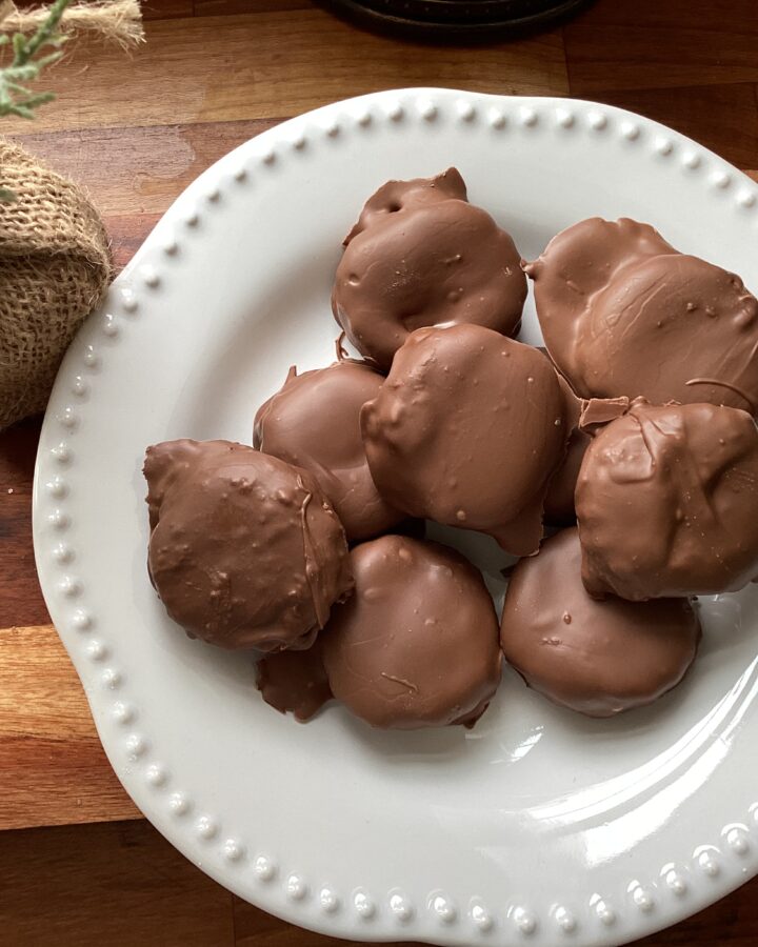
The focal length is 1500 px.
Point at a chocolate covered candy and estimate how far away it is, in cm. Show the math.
Position in the image: (469, 432)
Edges: (424, 329), (521, 555)
Apparent size = √((521 - 424)² + (555 - 329)²) = 246 px
Actual size ≈ 6.6 cm
Distance from the camera = focal length × actual size / apparent size = 1500 × 6.6 / 246 = 40.2 cm
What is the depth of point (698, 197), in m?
0.45
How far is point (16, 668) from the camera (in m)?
0.45
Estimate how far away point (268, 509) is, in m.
0.40
